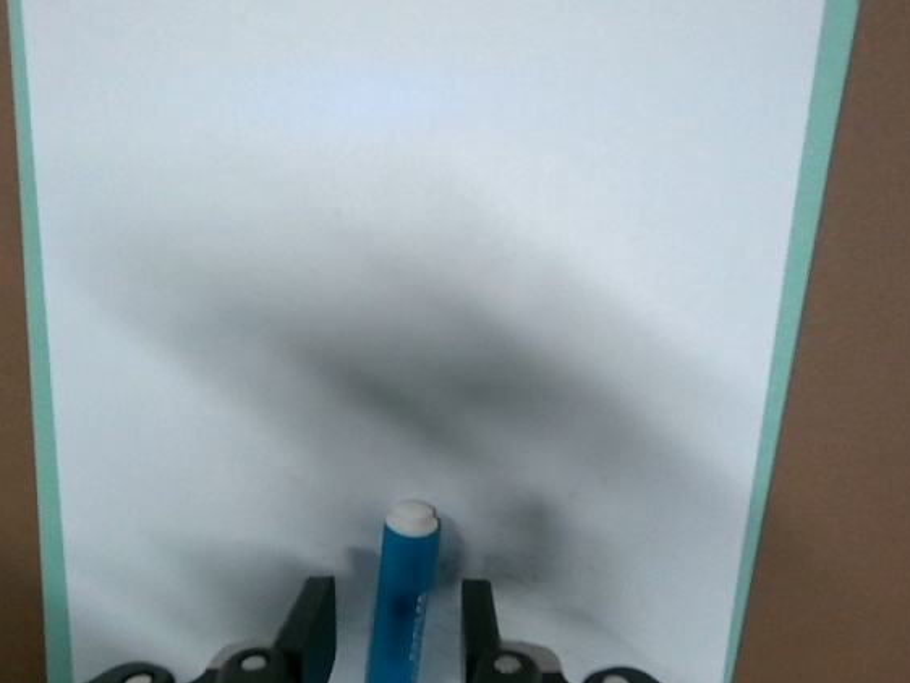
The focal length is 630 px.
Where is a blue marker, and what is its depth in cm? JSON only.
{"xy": [403, 623], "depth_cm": 17.9}
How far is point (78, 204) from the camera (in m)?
0.179
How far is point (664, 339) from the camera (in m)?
0.178
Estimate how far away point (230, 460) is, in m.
0.191
